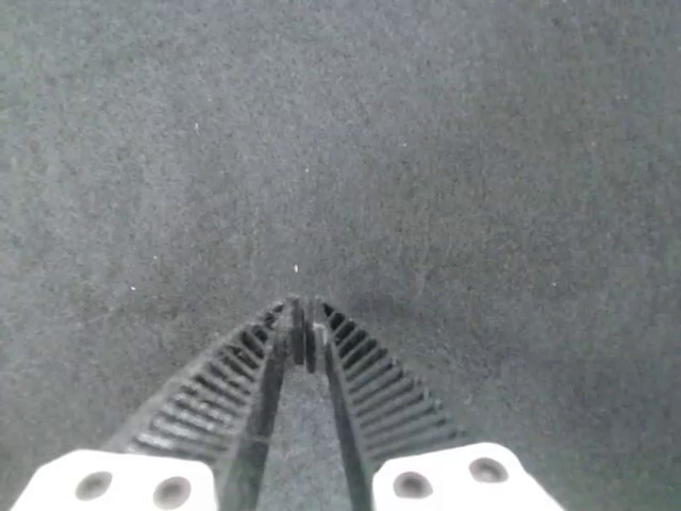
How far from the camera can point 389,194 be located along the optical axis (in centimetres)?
13.0

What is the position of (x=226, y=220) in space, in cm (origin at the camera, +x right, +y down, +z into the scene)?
(-3.0, -0.8, 13.5)

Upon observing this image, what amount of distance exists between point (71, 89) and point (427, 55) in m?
0.099

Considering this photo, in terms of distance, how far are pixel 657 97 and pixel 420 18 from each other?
0.206 ft

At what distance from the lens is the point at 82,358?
0.467 ft

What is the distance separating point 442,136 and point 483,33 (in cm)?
2.8

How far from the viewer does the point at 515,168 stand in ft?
0.415

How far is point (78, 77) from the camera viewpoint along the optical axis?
5.37 inches

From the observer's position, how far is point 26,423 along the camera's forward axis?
0.146 m

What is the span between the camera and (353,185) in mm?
131

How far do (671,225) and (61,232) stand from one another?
0.545ft

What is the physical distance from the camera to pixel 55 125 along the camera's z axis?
0.453ft

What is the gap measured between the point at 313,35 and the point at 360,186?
0.042m

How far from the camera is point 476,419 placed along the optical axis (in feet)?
0.435

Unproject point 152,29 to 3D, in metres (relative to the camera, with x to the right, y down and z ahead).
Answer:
(-0.050, -0.060, 0.133)

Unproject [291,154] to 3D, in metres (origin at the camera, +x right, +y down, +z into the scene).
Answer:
(-0.012, -0.025, 0.132)

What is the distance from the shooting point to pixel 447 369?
0.433 ft
